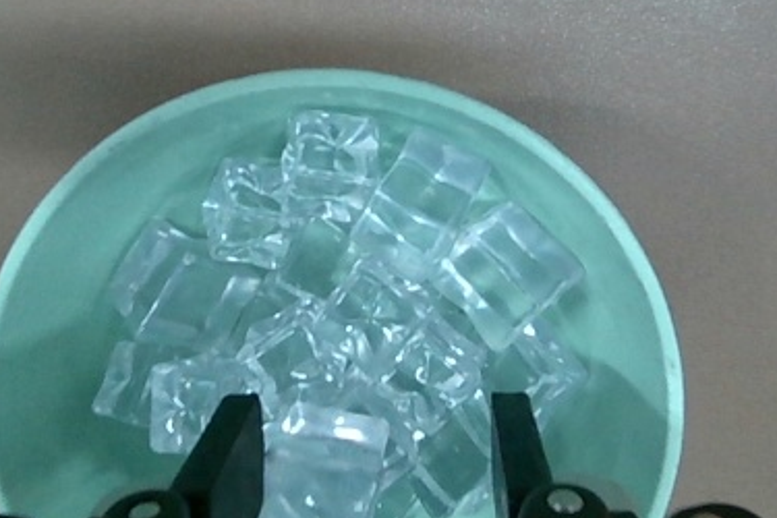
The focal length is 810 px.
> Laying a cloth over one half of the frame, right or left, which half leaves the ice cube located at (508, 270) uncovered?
left
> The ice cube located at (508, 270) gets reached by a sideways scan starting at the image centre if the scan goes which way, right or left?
right
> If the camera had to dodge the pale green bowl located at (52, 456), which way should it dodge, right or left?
right
